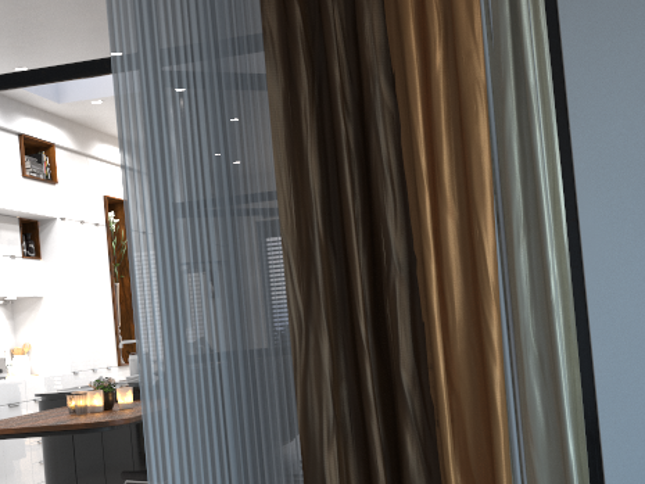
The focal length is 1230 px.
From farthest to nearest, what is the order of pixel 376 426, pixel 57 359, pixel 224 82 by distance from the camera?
pixel 57 359, pixel 224 82, pixel 376 426

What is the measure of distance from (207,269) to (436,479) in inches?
37.1

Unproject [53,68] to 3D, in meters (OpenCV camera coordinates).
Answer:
(-0.93, -0.60, 4.22)

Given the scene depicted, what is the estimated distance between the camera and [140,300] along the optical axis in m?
3.87

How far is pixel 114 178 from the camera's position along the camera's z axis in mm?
12852

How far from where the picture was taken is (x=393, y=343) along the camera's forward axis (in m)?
3.62

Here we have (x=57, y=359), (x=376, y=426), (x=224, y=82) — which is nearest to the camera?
(x=376, y=426)

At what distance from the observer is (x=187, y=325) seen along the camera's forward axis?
150 inches

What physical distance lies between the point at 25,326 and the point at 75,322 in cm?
47

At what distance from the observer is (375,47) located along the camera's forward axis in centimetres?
370

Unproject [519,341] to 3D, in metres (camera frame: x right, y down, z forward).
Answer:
(0.56, 0.29, 3.59)

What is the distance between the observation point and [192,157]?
384 cm

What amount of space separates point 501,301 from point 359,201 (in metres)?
0.51

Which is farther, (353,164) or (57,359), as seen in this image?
(57,359)

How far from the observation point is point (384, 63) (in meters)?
3.71

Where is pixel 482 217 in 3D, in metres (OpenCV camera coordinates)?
(0.45, -0.07, 3.58)

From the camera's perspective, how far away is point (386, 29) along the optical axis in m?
3.72

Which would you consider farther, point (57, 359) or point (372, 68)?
point (57, 359)

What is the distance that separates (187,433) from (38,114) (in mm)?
7610

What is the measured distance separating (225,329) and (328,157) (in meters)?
0.62

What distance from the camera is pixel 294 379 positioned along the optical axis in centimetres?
357

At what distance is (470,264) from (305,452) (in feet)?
2.39

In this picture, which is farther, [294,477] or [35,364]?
[35,364]
